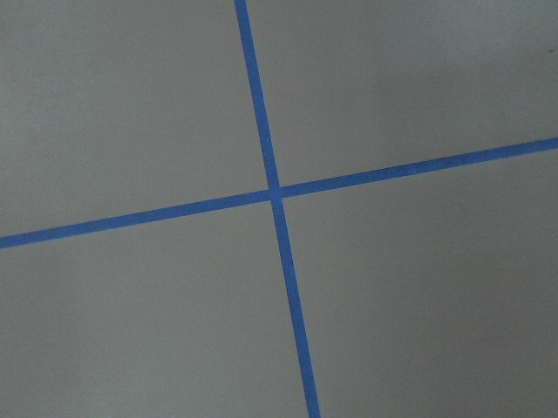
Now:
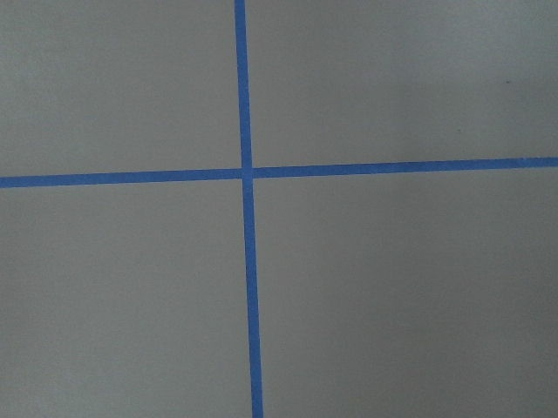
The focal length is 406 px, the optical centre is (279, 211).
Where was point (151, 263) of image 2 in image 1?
[187, 303]
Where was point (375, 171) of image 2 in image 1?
[414, 171]
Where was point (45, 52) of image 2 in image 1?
[49, 98]
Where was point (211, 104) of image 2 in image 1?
[226, 126]
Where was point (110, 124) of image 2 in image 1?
[124, 163]
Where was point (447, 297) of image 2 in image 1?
[515, 300]
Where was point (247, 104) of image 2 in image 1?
[264, 120]
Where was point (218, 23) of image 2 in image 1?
[222, 38]
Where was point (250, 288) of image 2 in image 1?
[296, 317]
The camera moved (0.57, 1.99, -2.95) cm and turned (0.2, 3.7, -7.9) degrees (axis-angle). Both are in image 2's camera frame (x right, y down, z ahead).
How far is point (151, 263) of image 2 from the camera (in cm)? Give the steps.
In image 1: (187, 303)
Lens distortion: small
With the camera's turn undone = (187, 303) rotated by (-0.2, -3.7, 7.9) degrees = (147, 291)
Parallax in y = 291 - 263 = 28 px
Pixels from centre = 291 - 211 = 80 px
Depth = (focal length * move down - pixels from centre * move ahead) / parallax = (406 * 1.99 - 80 * (-2.95)) / 28 = (807.94 - (-236)) / 28 = 1043.94 / 28 = 37.3 cm
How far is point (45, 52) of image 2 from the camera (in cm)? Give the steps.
In image 1: (49, 98)
Lens distortion: small
With the camera's turn undone = (49, 98) rotated by (-0.2, -3.7, 7.9) degrees = (32, 62)
Parallax in x = 32 - 45 = -13 px
Pixels from centre = 32 - 279 = -247 px
Depth = (focal length * move right - pixels from centre * move ahead) / parallax = (406 * 0.57 - (-247) * (-2.95)) / (-13) = (231.42 - 728.65) / (-13) = -497.23 / (-13) = 38.2 cm
